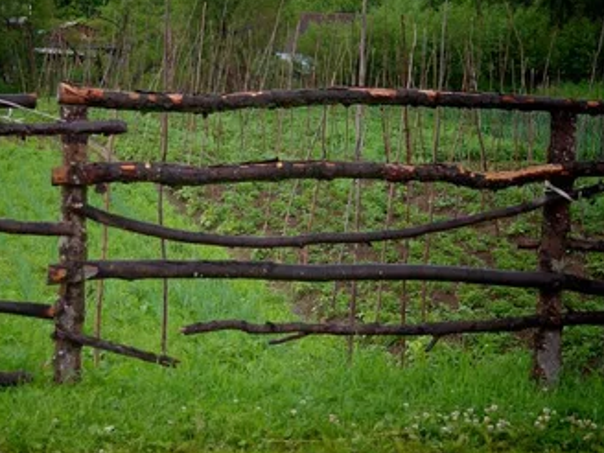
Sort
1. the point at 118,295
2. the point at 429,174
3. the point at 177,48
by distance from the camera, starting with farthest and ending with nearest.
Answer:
the point at 177,48 → the point at 118,295 → the point at 429,174

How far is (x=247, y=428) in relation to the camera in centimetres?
470

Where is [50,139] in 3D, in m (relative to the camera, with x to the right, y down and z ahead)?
(-6.05, -2.12, 21.21)

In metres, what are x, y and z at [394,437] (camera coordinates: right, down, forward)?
(0.48, 1.10, 4.73)

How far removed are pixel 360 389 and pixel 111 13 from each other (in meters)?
44.5

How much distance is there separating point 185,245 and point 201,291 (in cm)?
229

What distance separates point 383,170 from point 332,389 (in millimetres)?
1352

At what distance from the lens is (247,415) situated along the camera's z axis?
4818 mm

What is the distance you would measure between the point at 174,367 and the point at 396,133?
17406 mm

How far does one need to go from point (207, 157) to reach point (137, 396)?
40.2 ft

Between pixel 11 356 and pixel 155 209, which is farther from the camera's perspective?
pixel 155 209

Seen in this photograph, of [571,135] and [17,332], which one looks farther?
[17,332]

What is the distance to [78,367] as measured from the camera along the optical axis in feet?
17.3

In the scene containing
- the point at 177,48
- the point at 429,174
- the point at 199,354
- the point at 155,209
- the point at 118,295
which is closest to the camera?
the point at 429,174

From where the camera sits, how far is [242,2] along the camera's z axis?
42815mm

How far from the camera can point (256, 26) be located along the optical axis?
42690 millimetres

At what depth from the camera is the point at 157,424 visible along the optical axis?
15.3ft

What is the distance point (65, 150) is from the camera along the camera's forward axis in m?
5.17

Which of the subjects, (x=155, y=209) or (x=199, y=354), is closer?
(x=199, y=354)

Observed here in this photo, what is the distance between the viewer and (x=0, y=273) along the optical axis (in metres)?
9.55

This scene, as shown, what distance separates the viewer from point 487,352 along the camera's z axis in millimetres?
7893

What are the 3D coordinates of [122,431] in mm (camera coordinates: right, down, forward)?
(-914, 1050, 4510)

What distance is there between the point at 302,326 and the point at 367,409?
2.18 feet
